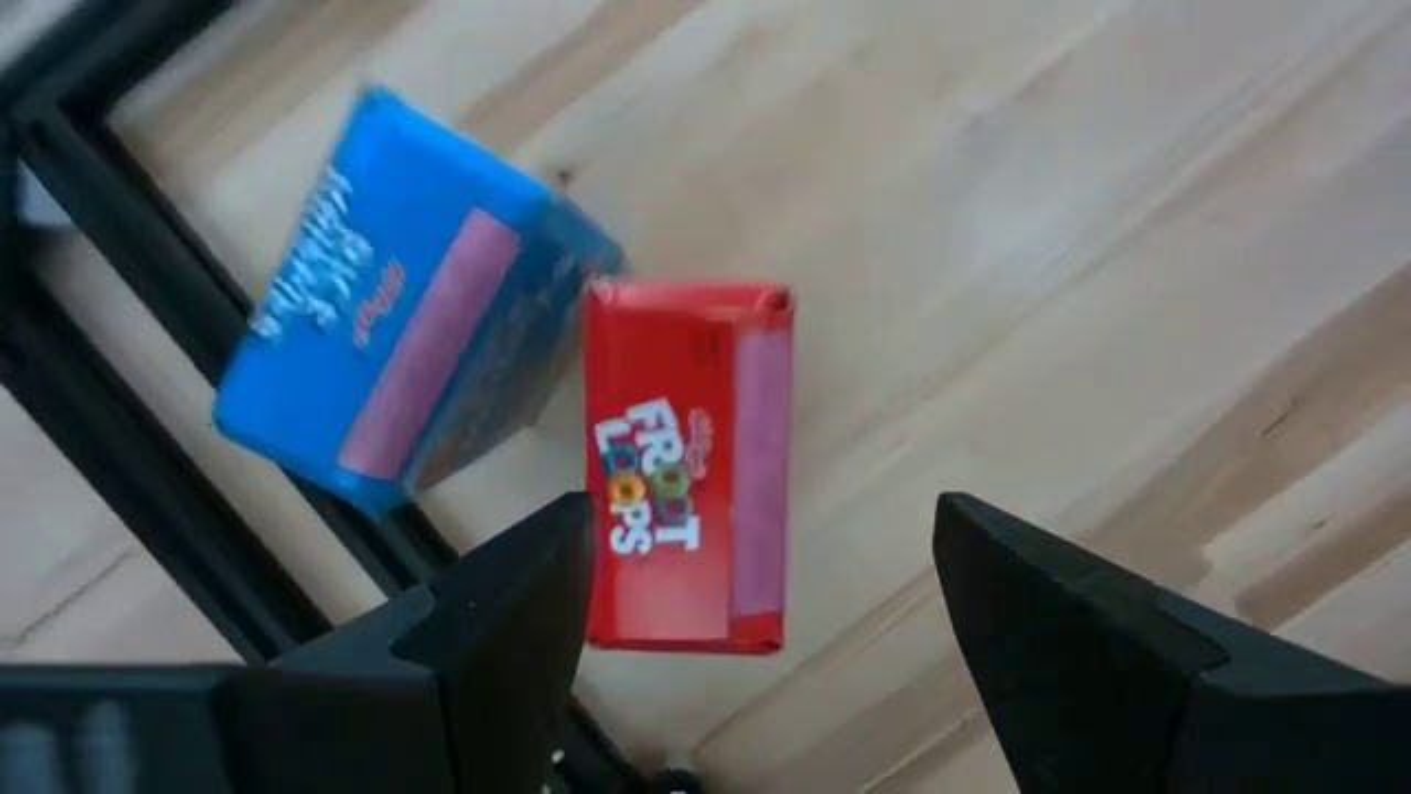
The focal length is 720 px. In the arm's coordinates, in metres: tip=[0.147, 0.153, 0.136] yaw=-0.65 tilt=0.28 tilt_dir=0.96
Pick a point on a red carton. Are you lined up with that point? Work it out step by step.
Red carton: at (686, 462)
Spot straight below the gripper: (765, 493)
Gap right in the image ~ -0.015 m
Gap up in the image ~ 0.006 m
Image right, in the arm's axes = (cos(yaw), sin(yaw)) = (cos(-0.65), sin(-0.65)) = (0.796, -0.605)
Image up, in the arm's axes = (-sin(yaw), cos(yaw)) = (0.605, 0.796)
Move = gap right * image right + gap up * image up = -0.015 * (0.796, -0.605) + 0.006 * (0.605, 0.796) = (-0.008, 0.014) m
Goal = tip + move = (0.147, 0.153) + (-0.008, 0.014) = (0.139, 0.167) m
Distance to move = sqrt((-0.008)**2 + 0.014**2) = 0.016 m
Lined up (within 0.02 m)? 0.016 < 0.02, so yes
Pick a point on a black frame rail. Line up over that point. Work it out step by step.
Black frame rail: at (162, 270)
Spot straight below the gripper: (765, 493)
Gap right in the image ~ -0.198 m
Gap up in the image ~ 0.057 m
Image right, in the arm's axes = (cos(yaw), sin(yaw)) = (cos(-0.65), sin(-0.65)) = (0.796, -0.605)
Image up, in the arm's axes = (-sin(yaw), cos(yaw)) = (0.605, 0.796)
Move = gap right * image right + gap up * image up = -0.198 * (0.796, -0.605) + 0.057 * (0.605, 0.796) = (-0.123, 0.165) m
Goal = tip + move = (0.147, 0.153) + (-0.123, 0.165) = (0.024, 0.318) m
Distance to move = sqrt((-0.123)**2 + 0.165**2) = 0.206 m
Lined up already (within 0.02 m)? 0.206 >= 0.02, so no
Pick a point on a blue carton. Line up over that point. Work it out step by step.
Blue carton: at (389, 331)
Spot straight below the gripper: (765, 493)
Gap right in the image ~ -0.069 m
Gap up in the image ~ 0.032 m
Image right, in the arm's axes = (cos(yaw), sin(yaw)) = (cos(-0.65), sin(-0.65)) = (0.796, -0.605)
Image up, in the arm's axes = (-sin(yaw), cos(yaw)) = (0.605, 0.796)
Move = gap right * image right + gap up * image up = -0.069 * (0.796, -0.605) + 0.032 * (0.605, 0.796) = (-0.036, 0.067) m
Goal = tip + move = (0.147, 0.153) + (-0.036, 0.067) = (0.111, 0.220) m
Distance to move = sqrt((-0.036)**2 + 0.067**2) = 0.076 m
Lined up already (within 0.02 m)? 0.076 >= 0.02, so no
